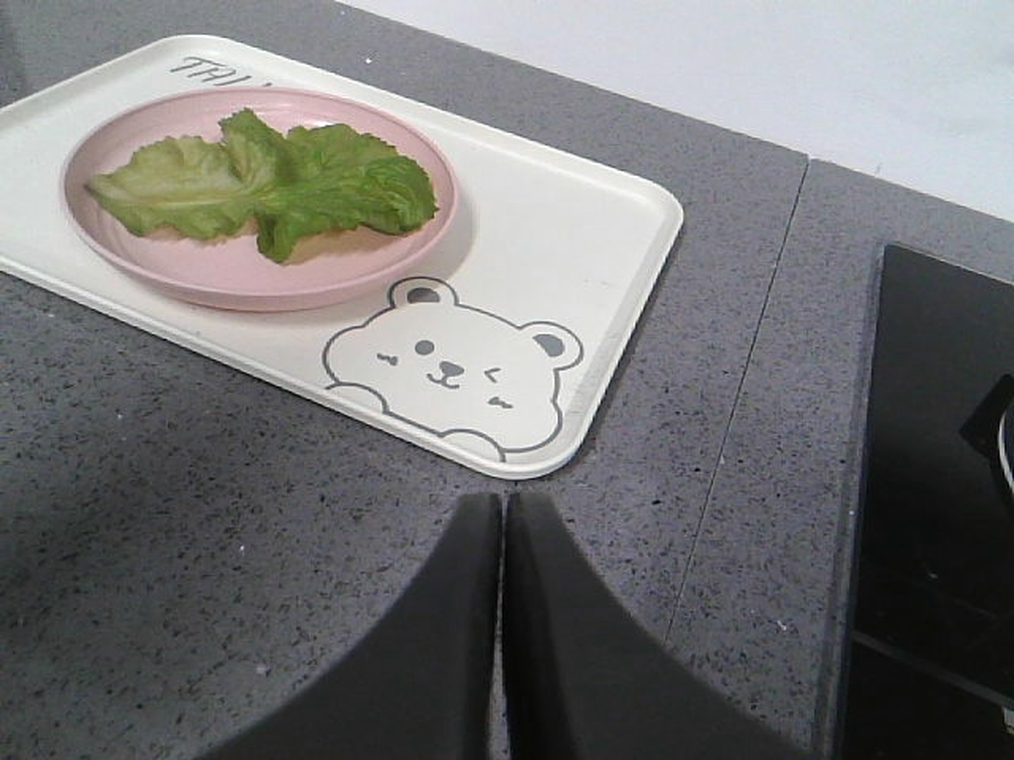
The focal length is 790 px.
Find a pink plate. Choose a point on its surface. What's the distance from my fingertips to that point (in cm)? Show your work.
Where the fingertips would meet: at (507, 552), depth ~ 12.0 cm
Pink plate: at (333, 268), depth ~ 40.3 cm
Ahead = object depth - fingertip depth = 40.3 - 12.0 = 28.3 cm
Right of the fingertips ~ -8.8 cm
Down from the fingertips ~ -7.4 cm
Total distance = sqrt(ahead**2 + right**2 + down**2) = sqrt(28.3**2 + (-8.8)**2 + (-7.4)**2) = 30.5 cm
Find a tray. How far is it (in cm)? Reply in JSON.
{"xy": [480, 360], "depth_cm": 37.8}
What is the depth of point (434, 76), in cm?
61.2
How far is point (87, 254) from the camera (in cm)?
38.9
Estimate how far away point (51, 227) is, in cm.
40.1
